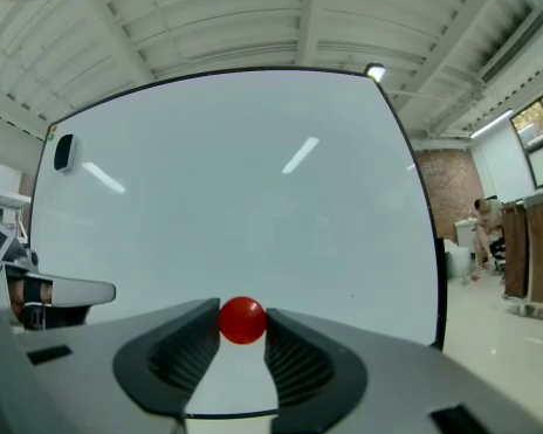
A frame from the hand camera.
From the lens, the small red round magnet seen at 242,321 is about 3.9 in away.
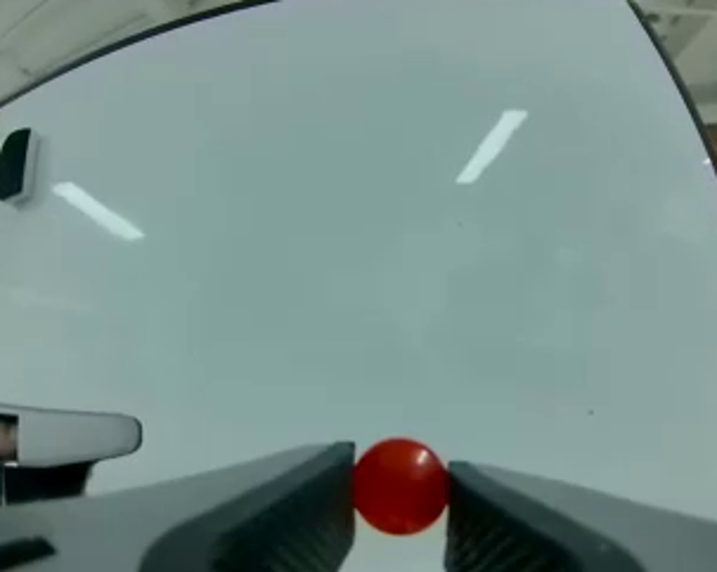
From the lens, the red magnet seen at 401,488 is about 4.0 in away.
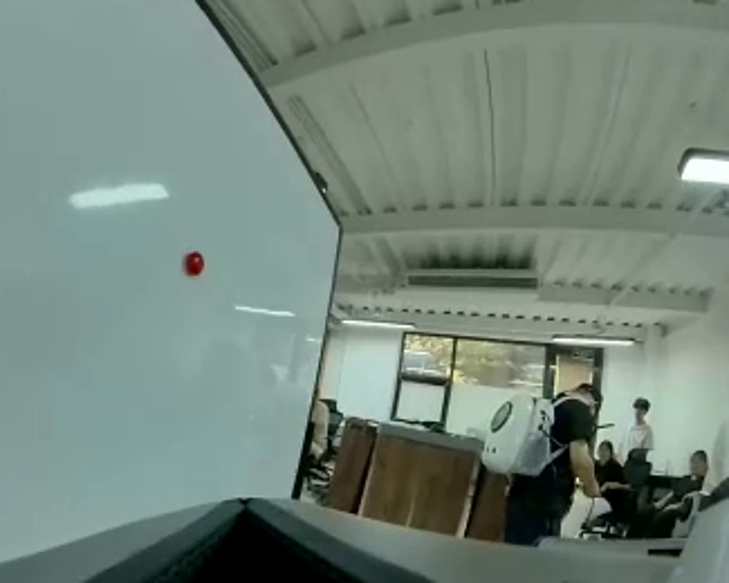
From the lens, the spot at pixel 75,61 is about 8.4 in away.
